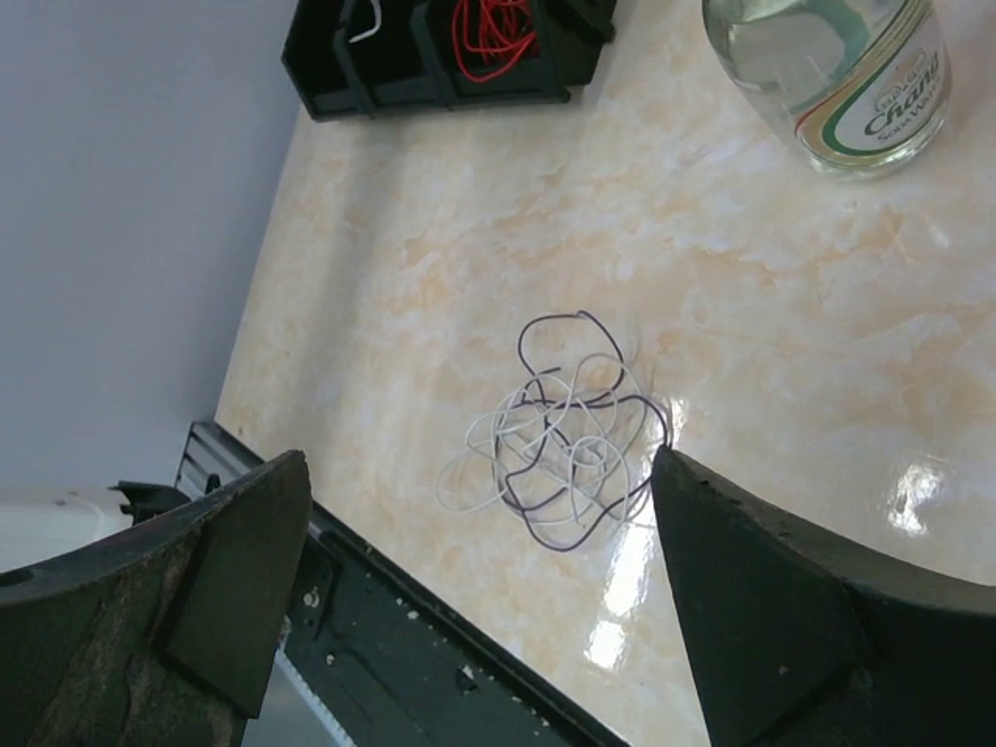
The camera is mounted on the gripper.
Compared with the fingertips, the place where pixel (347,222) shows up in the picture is higher.
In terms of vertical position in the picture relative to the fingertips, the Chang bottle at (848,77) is further up.
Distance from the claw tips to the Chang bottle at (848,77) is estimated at 0.19 meters.
